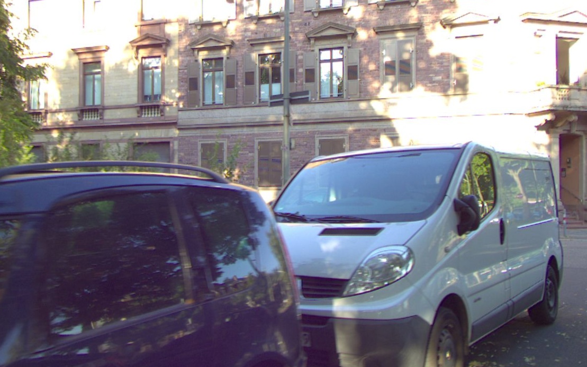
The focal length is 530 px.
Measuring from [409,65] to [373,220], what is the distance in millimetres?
21061

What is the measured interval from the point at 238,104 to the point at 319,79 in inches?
152

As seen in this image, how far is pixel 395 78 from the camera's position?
77.8ft

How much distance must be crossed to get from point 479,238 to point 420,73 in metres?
19.9

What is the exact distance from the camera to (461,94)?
76.5 ft

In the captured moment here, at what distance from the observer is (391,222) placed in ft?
13.8

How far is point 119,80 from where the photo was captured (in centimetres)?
2567

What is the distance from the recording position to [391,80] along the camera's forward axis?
77.9ft

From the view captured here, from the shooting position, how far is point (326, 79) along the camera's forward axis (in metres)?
24.9

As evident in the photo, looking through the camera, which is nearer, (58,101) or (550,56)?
(550,56)

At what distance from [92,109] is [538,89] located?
20185 millimetres

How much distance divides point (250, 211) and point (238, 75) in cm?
2258

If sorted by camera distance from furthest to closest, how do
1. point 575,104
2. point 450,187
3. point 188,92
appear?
point 188,92 → point 575,104 → point 450,187

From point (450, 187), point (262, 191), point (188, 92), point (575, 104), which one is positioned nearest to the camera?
point (262, 191)

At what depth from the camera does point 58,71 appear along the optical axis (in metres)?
26.2

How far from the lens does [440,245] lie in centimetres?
411

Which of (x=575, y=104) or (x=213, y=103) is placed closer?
(x=575, y=104)

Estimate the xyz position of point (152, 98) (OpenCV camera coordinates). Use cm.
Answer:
(-706, -412, 2557)

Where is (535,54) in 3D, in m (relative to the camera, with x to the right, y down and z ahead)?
(10.03, -5.23, 24.37)

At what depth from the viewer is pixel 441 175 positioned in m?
4.53

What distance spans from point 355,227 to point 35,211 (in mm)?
2786

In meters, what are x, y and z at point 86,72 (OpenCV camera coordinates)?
(-10.81, -5.63, 26.12)
